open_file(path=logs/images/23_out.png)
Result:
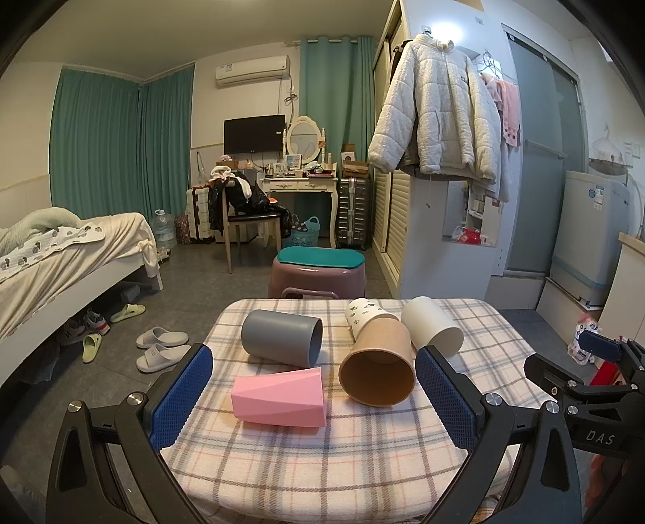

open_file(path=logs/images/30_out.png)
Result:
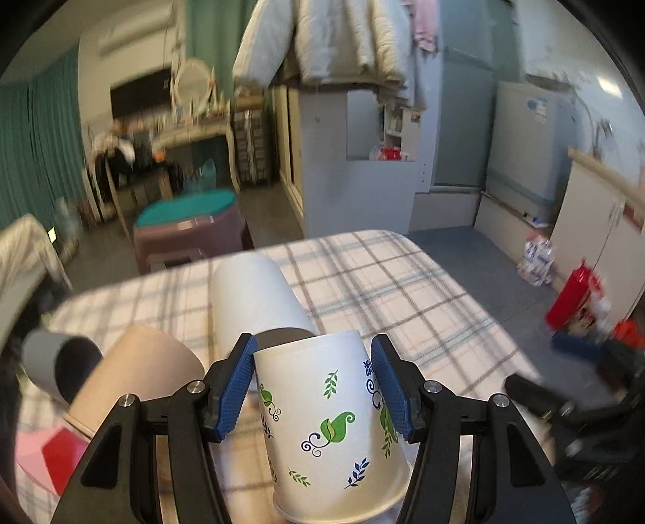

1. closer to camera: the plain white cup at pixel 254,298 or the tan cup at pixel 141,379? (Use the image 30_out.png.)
The tan cup.
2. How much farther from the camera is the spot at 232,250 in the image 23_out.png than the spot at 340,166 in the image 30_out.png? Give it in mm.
1383 millimetres.
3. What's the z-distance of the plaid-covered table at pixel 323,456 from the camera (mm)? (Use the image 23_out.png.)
207 millimetres.
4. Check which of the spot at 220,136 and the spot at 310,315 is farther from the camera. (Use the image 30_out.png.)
The spot at 220,136.
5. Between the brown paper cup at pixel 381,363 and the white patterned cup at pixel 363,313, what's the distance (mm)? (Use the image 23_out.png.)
78 millimetres.
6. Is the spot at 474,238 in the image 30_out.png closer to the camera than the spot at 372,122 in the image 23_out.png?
Yes.
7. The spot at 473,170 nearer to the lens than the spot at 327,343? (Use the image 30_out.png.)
No.
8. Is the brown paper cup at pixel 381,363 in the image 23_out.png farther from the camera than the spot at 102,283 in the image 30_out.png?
No.
